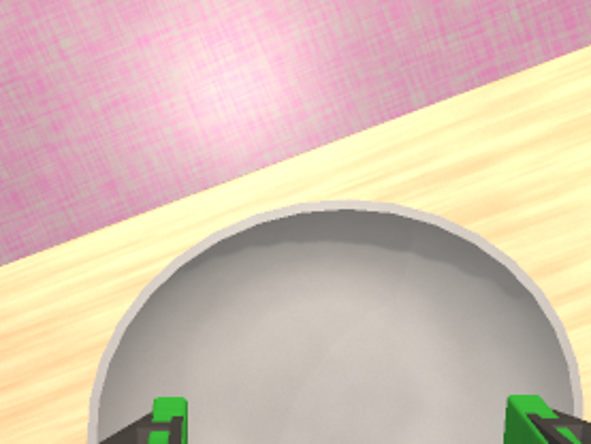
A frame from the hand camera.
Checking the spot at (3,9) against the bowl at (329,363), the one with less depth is the spot at (3,9).
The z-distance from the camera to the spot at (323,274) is 0.257 metres.
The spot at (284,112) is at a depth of 0.244 metres.
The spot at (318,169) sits 0.250 metres from the camera.
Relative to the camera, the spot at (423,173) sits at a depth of 0.255 metres.
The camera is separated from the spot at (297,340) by 0.263 metres.
